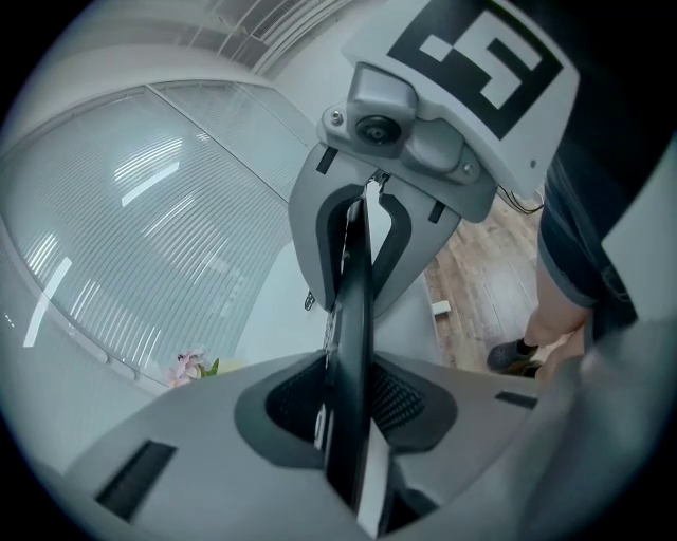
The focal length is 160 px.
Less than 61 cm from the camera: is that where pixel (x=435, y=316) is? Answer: nope
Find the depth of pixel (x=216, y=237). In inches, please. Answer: In this image, the depth of pixel (x=216, y=237) is roughly 21.1 in.
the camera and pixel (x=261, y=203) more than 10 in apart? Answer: yep
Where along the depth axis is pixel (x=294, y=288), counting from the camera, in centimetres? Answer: From where the picture was taken, pixel (x=294, y=288) is about 44.6 cm away.
